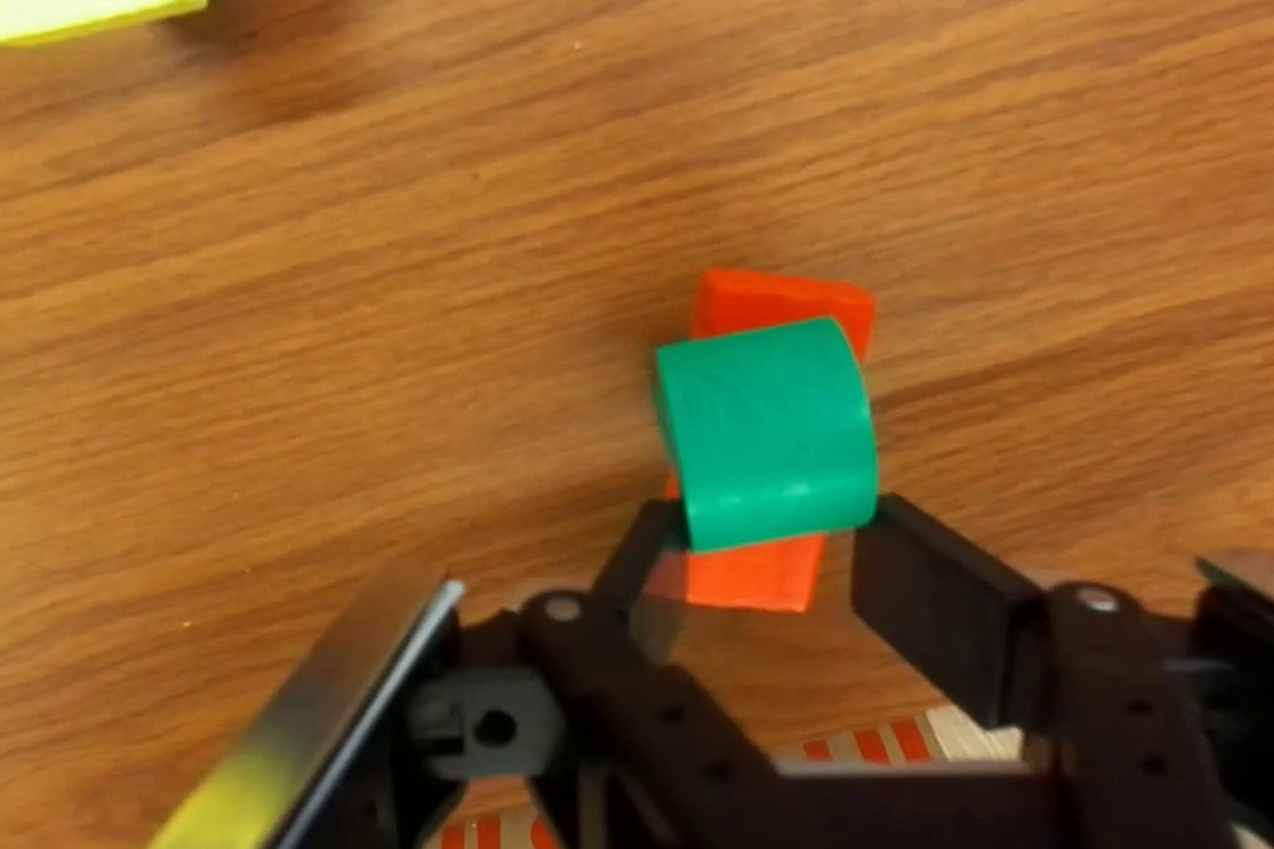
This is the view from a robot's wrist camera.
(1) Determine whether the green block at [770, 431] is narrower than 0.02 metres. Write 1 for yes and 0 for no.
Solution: 0
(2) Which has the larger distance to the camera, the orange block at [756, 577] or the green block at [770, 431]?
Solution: The orange block
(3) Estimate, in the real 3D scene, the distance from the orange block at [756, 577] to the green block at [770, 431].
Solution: 0.043 metres
